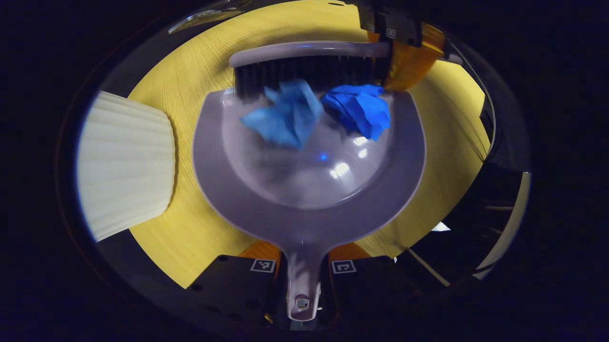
Operator: Let me know the depth of point (227, 139). Give it in inches. Return JSON.
Robot: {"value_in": 5.8}
Operator: Range to point (274, 183)? Give it in inches. Return JSON.
Robot: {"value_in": 6.0}
Operator: Going by depth from the camera, is point (357, 172) the nearer one relative to point (221, 259)? Return JSON.
Robot: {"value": false}
Operator: Let me check the distance from point (227, 139) to point (315, 202). Give it in inches. Return JSON.
Robot: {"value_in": 4.7}
Operator: Which is further off, point (221, 259) or point (339, 151)? Return JSON.
Robot: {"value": "point (339, 151)"}
